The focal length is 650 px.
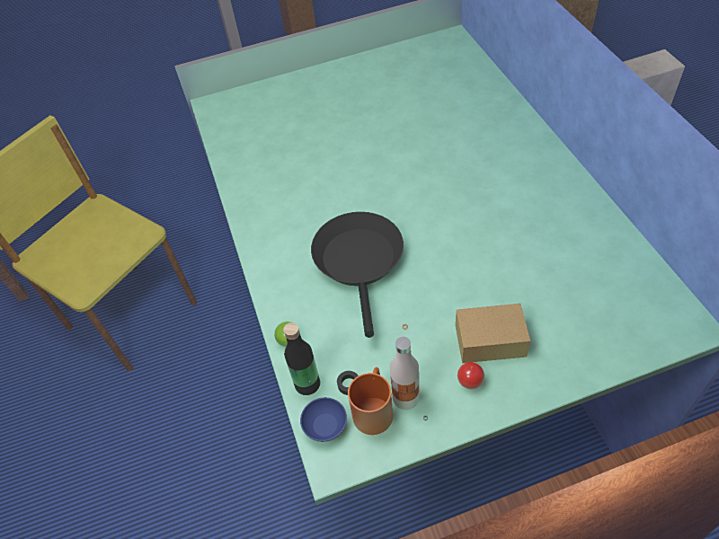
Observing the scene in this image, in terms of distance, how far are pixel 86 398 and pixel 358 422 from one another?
161.3 cm

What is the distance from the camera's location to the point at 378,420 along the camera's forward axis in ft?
4.420

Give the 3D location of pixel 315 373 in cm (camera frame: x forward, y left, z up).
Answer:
(142.8, 9.6, -22.9)

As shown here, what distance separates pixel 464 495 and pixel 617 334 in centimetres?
97.3

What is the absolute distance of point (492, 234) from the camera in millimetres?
1716

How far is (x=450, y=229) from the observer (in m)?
1.737

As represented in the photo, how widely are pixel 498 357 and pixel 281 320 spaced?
0.528m

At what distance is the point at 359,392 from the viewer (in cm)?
140.5

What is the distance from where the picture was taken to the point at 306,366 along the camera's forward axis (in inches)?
54.01

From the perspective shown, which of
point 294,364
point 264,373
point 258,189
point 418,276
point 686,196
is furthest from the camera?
point 264,373

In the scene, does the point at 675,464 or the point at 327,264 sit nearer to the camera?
the point at 675,464

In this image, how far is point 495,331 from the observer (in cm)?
144.9

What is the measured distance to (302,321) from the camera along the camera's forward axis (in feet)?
5.227

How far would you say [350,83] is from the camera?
216.9 centimetres

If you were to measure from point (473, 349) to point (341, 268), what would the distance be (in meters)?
0.425

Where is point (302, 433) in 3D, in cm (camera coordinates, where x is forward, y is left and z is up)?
(141.2, 12.4, -35.7)
